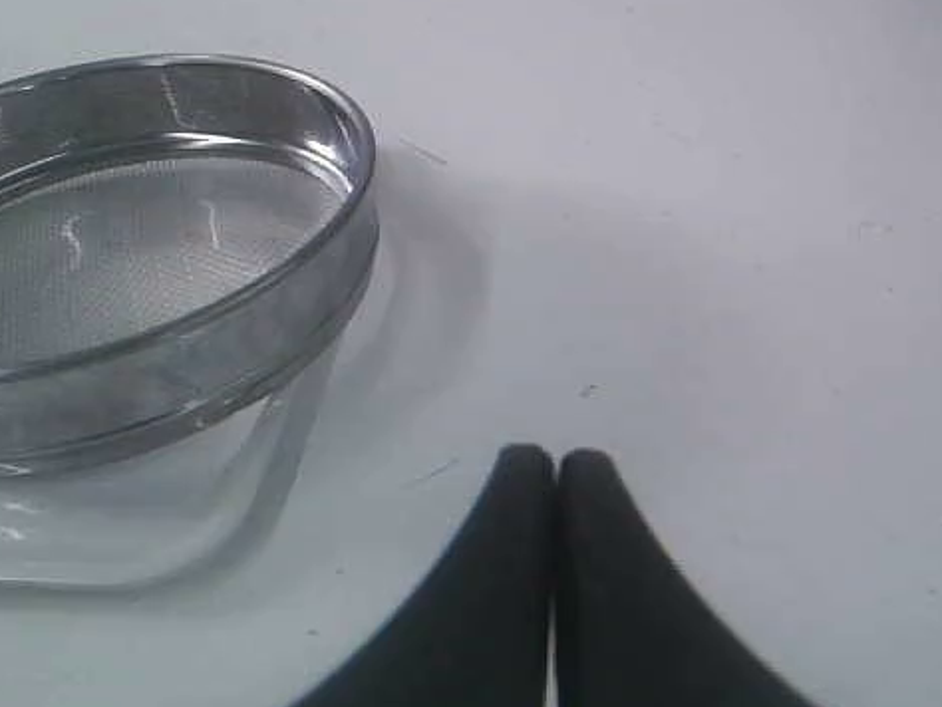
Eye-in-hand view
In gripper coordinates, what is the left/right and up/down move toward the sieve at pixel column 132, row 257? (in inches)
In gripper coordinates, pointing the fingers straight at the sieve at pixel column 132, row 257 calls for a shift of 6.9 in left and 2.8 in down.
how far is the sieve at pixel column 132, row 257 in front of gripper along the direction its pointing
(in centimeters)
The remaining forward travel before the fingers are even with the sieve at pixel column 132, row 257 is 29.0 cm.
